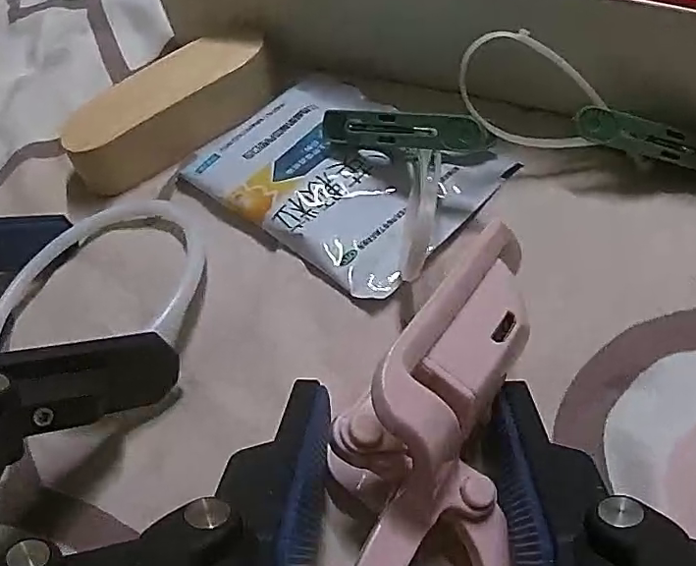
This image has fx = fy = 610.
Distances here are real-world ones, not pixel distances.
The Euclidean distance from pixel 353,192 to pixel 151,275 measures 67 mm.
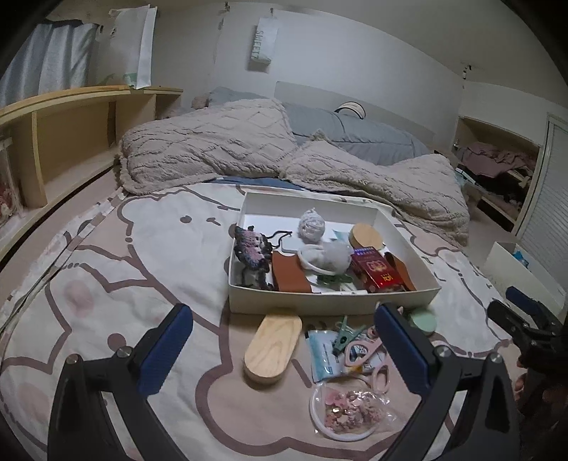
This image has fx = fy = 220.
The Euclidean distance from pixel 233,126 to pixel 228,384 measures 750 mm.
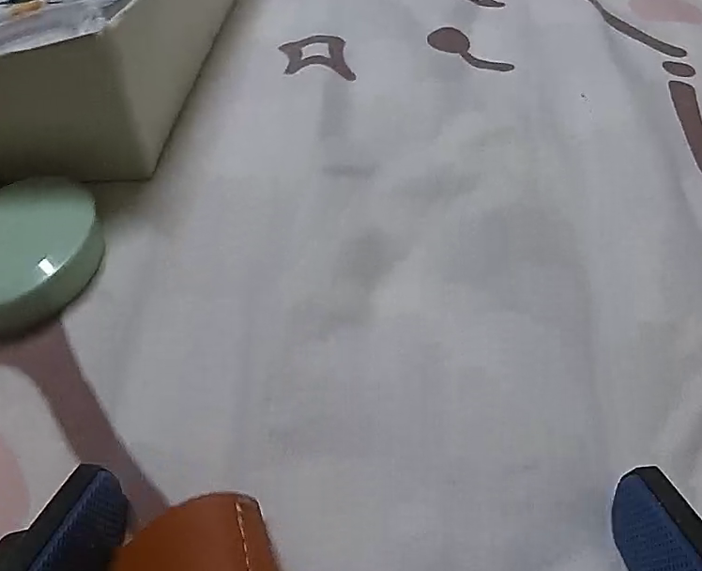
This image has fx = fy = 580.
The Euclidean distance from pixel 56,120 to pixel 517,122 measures 137 mm.
